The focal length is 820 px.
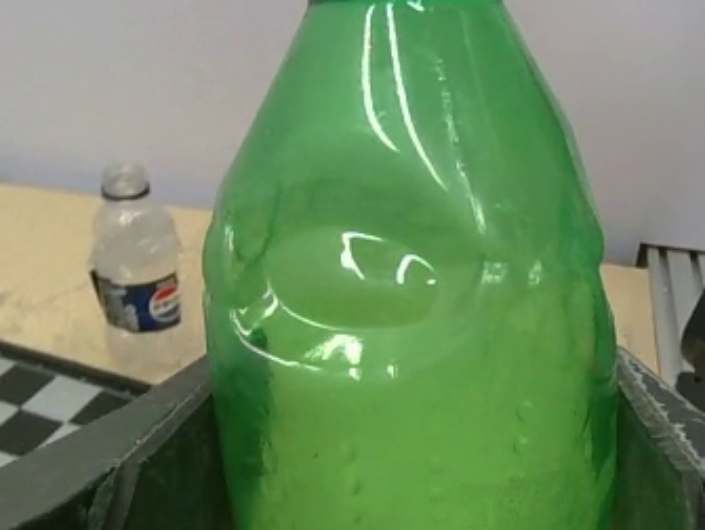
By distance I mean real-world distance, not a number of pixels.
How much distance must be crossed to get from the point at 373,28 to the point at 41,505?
0.061m

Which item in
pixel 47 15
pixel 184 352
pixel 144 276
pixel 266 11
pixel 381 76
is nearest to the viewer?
pixel 381 76

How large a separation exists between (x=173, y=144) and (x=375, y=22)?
76.5 centimetres

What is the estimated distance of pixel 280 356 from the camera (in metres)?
0.100

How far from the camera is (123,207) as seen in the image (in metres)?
0.563

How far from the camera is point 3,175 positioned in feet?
2.996

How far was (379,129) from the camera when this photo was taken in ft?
0.312

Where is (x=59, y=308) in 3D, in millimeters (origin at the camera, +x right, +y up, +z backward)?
(-231, -34, -699)

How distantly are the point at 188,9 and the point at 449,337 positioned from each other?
0.723 m

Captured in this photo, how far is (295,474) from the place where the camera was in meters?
0.103

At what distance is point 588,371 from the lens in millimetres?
104

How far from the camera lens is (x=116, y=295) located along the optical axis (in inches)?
22.90

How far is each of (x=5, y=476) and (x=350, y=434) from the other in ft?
0.122

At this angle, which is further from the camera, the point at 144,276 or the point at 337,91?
the point at 144,276

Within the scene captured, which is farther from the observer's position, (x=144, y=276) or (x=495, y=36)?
(x=144, y=276)

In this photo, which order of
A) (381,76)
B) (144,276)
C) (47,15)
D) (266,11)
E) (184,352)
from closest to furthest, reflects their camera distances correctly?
1. (381,76)
2. (144,276)
3. (184,352)
4. (266,11)
5. (47,15)

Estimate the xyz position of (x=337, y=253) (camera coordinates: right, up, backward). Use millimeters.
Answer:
(-1, 1, -97)

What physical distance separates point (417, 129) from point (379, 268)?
17 millimetres

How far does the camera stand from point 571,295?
0.330 feet

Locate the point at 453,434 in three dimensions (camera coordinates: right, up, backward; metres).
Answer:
(0.012, -0.020, -0.098)

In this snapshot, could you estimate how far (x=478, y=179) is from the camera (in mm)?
95

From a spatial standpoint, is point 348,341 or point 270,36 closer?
point 348,341

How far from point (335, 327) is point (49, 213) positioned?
0.787 metres
